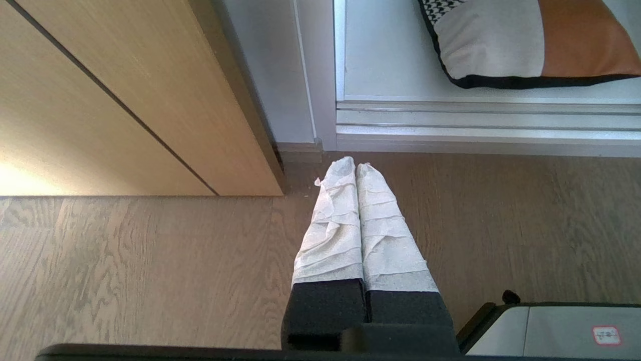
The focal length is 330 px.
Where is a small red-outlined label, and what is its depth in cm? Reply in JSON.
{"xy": [606, 335], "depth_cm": 42.8}
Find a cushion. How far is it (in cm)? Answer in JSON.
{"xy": [513, 44], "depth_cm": 67.3}
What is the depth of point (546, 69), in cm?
69.0
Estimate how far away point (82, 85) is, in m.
0.398
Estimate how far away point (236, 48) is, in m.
0.480
